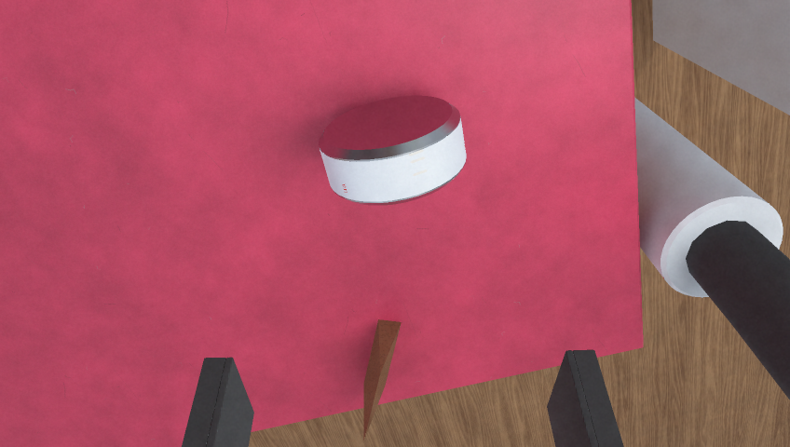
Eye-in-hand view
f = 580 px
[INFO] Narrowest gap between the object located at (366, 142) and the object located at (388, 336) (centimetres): 14.7 centimeters
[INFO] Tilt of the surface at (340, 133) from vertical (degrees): 0 deg
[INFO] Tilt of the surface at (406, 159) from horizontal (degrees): 8 deg
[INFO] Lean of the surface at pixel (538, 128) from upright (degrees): 90 deg
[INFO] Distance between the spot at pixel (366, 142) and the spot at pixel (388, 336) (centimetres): 19.2 centimeters
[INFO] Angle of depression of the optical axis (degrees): 59 deg
